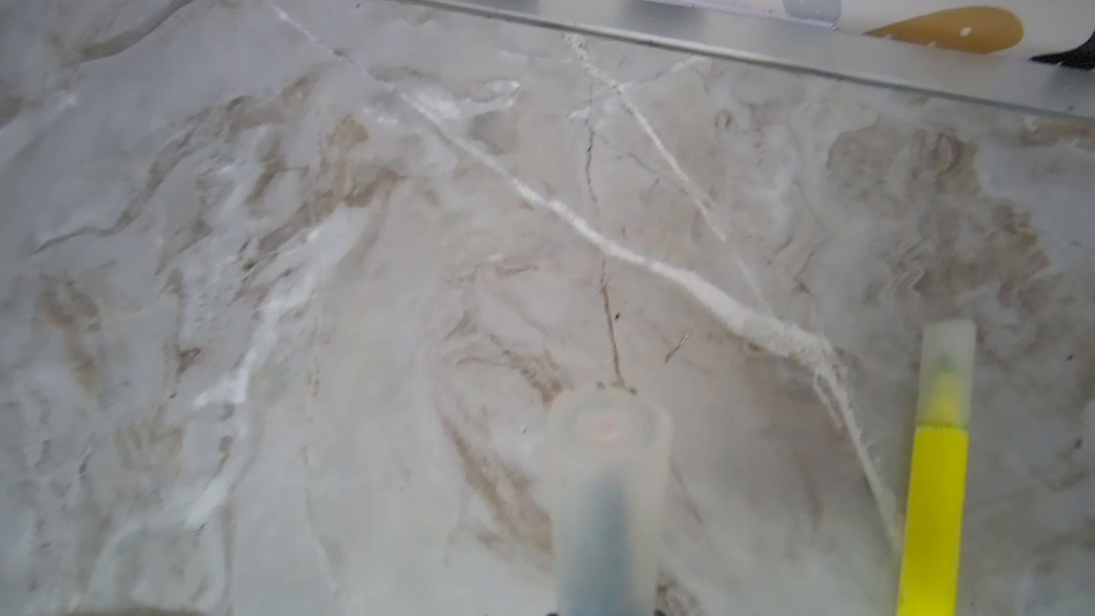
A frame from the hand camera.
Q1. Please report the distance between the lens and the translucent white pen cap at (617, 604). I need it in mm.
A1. 69

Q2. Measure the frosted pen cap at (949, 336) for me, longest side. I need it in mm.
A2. 36

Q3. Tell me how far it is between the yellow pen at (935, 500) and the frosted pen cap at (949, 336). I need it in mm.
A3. 53

